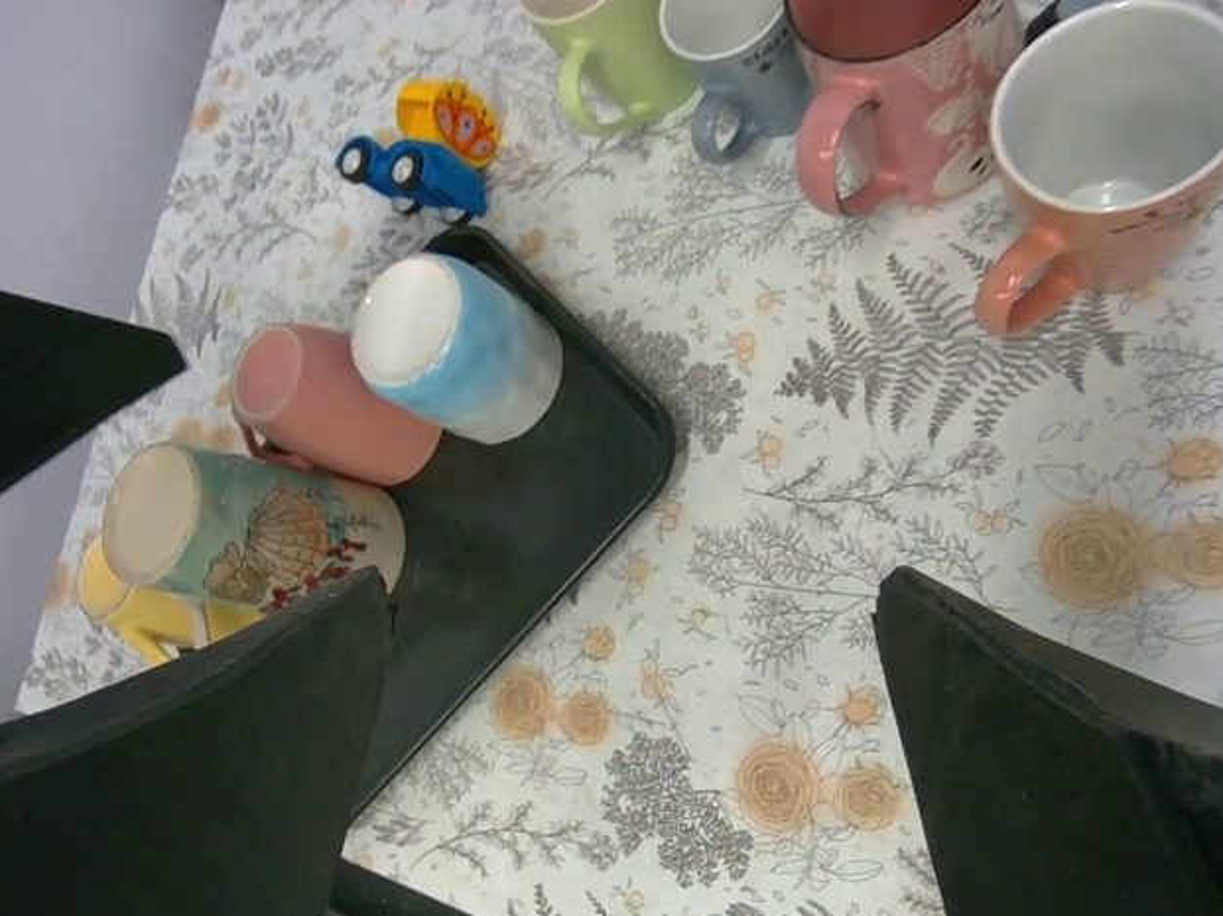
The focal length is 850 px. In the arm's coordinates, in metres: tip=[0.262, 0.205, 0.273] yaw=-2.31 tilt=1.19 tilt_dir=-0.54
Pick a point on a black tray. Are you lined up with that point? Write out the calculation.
Black tray: pixel (520, 507)
Where the gripper would land, going straight down: (910, 662)
Error right in the picture ≈ -0.208 m
Error up in the picture ≈ 0.095 m
Picture right, in the arm's axes = (cos(yaw), sin(yaw)) = (cos(-2.31), sin(-2.31)) = (-0.674, -0.739)
Picture up, in the arm's axes = (-sin(yaw), cos(yaw)) = (0.739, -0.674)
Move = error right · picture right + error up · picture up = -0.208 · (-0.674, -0.739) + 0.095 · (0.739, -0.674) = (0.210, 0.090) m
Target = tip + move = (0.262, 0.205) + (0.210, 0.090) = (0.472, 0.295) m
Distance to move = √(0.210² + 0.090²) = 0.228 m
Lined up (within 0.02 m)? 0.228 ≥ 0.02, so no
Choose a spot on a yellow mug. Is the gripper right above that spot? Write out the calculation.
Yellow mug: pixel (150, 619)
Where the gripper would land, going straight down: (910, 662)
Error right in the picture ≈ -0.403 m
Error up in the picture ≈ 0.033 m
Picture right, in the arm's axes = (cos(yaw), sin(yaw)) = (cos(-2.31), sin(-2.31)) = (-0.674, -0.739)
Picture up, in the arm's axes = (-sin(yaw), cos(yaw)) = (0.739, -0.674)
Move = error right · picture right + error up · picture up = -0.403 · (-0.674, -0.739) + 0.033 · (0.739, -0.674) = (0.296, 0.276) m
Target = tip + move = (0.262, 0.205) + (0.296, 0.276) = (0.558, 0.481) m
Distance to move = √(0.296² + 0.276²) = 0.405 m
Lined up (within 0.02 m)? 0.405 ≥ 0.02, so no
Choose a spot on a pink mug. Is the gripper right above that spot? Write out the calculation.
Pink mug: pixel (908, 60)
Where the gripper would land, going straight down: (910, 662)
Error right in the picture ≈ 0.040 m
Error up in the picture ≈ 0.215 m
Picture right, in the arm's axes = (cos(yaw), sin(yaw)) = (cos(-2.31), sin(-2.31)) = (-0.674, -0.739)
Picture up, in the arm's axes = (-sin(yaw), cos(yaw)) = (0.739, -0.674)
Move = error right · picture right + error up · picture up = 0.040 · (-0.674, -0.739) + 0.215 · (0.739, -0.674) = (0.132, -0.174) m
Target = tip + move = (0.262, 0.205) + (0.132, -0.174) = (0.394, 0.031) m
Distance to move = √(0.132² + (-0.174)²) = 0.218 m
Lined up (within 0.02 m)? 0.218 ≥ 0.02, so no
